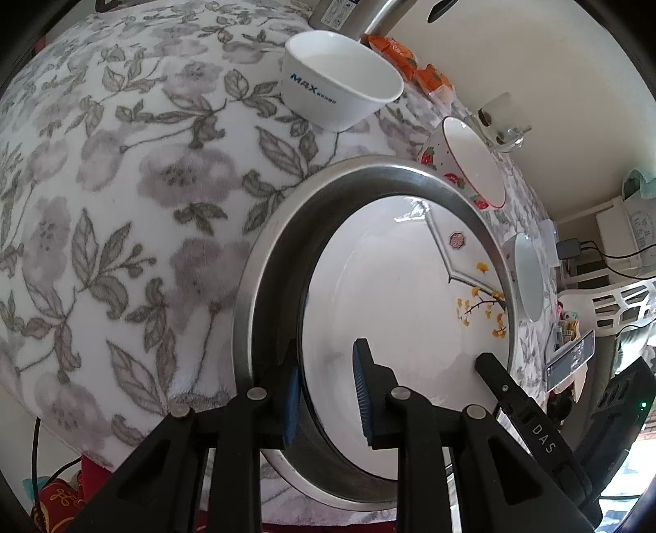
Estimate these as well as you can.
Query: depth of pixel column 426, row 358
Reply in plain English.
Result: Depth: 16.5 cm.
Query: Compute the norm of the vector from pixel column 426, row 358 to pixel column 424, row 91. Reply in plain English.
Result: About 38.6 cm apart.
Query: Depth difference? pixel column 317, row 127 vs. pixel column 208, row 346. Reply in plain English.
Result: About 6.1 cm further away.
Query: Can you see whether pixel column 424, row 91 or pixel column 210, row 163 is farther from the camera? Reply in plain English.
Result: Pixel column 424, row 91 is deeper.
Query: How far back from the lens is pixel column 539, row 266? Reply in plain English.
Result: Around 26.2 cm.
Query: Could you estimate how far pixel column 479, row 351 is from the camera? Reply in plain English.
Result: About 17.8 cm from the camera.
